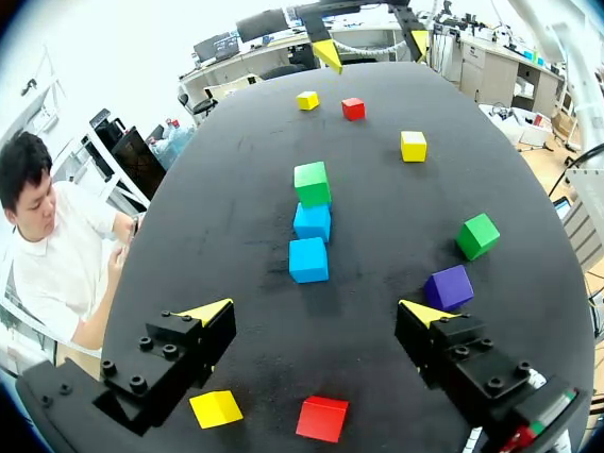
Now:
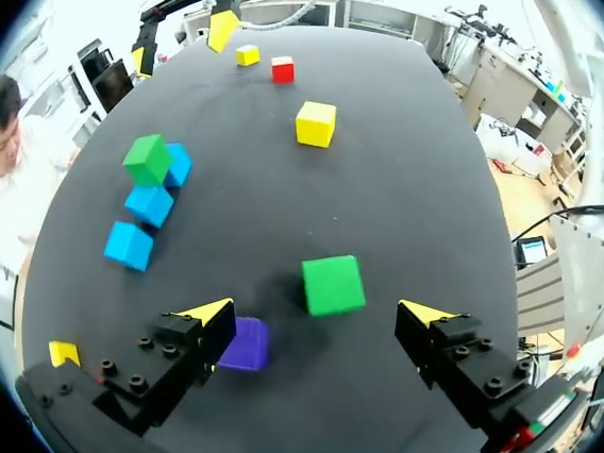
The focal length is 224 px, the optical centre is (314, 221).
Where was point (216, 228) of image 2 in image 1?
[383, 228]
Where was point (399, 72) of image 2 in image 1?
[429, 94]
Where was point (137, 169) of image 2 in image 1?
[314, 189]
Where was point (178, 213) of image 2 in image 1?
[340, 229]
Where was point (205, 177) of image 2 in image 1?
[349, 197]
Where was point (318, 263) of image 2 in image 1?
[472, 221]
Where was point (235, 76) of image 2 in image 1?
[307, 119]
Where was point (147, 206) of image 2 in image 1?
[324, 222]
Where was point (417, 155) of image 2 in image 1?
[475, 154]
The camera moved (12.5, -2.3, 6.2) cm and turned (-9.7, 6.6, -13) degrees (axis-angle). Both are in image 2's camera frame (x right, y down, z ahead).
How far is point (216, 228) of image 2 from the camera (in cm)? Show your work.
In image 1: (383, 228)
Lens distortion: too large to triangulate
Depth by eye ≈ 16.7 cm
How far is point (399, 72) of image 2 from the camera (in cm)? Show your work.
In image 1: (429, 94)
Lens distortion: too large to triangulate
Depth by eye ≈ 30.7 cm
